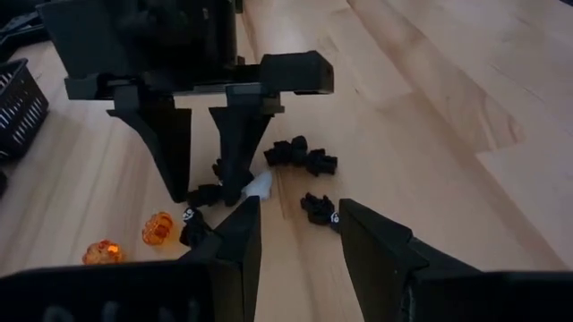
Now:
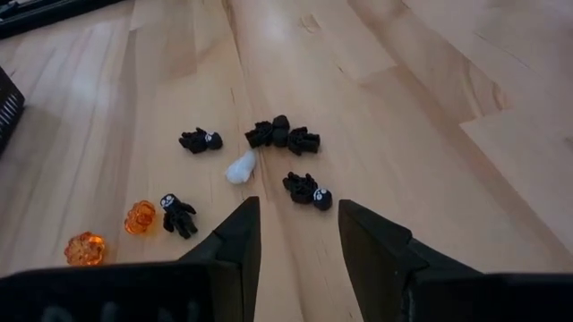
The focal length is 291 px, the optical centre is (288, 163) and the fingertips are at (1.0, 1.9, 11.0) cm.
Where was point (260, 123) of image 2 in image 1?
[278, 143]
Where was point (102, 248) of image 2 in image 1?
[119, 256]
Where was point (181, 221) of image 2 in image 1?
[196, 238]
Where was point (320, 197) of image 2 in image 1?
[337, 219]
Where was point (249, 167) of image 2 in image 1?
[267, 185]
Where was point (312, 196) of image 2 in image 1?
[330, 218]
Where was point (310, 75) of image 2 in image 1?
[328, 97]
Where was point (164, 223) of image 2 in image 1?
[181, 236]
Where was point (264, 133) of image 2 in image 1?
[282, 153]
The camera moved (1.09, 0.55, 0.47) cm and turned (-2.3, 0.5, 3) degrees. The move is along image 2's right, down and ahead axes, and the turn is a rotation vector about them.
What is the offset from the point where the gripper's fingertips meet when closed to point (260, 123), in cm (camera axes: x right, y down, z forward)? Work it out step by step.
In image 1: (278, 143)
Lens distortion: small
Without the rotation = (278, 143) rotated by (2.3, -0.5, -3) degrees = (274, 132)
Shift in x = 274 - 260 = 14 px
Pixels from centre = 274 - 288 = -14 px
Depth = (focal length * move right - pixels from centre * move ahead) / shift = (291 * 1.09 - (-14) * 0.47) / 14 = (317.19 - (-6.58)) / 14 = 323.77 / 14 = 23.1 cm
Right of the camera = (x - centre x) * depth / focal length = (260 - 288) * 23.1 / 291 = -2.2 cm
Down from the camera = (y - centre y) * depth / focal length = (123 - 163) * 23.1 / 291 = -3.2 cm
Offset = (right, down, depth) - fingertips = (-2.2, -3.2, 23.1) - (1.0, 1.9, 11.0) = (-3.2, -5.1, 12.1) cm
Between the fingers? no
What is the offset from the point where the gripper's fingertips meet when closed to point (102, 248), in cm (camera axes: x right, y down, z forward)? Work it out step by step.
In image 1: (119, 256)
Lens distortion: small
Without the rotation = (119, 256) rotated by (2.3, -0.5, -3) degrees = (123, 252)
Shift in x = 123 - 102 = 21 px
Pixels from centre = 123 - 288 = -165 px
Depth = (focal length * move right - pixels from centre * move ahead) / shift = (291 * 1.09 - (-165) * 0.47) / 21 = (317.19 - (-77.55)) / 21 = 394.74 / 21 = 18.8 cm
Right of the camera ~ -12.2 cm
Down from the camera ~ 5.5 cm
Offset = (right, down, depth) - fingertips = (-12.2, 5.5, 18.8) - (1.0, 1.9, 11.0) = (-13.2, 3.6, 7.8) cm
Between the fingers? no
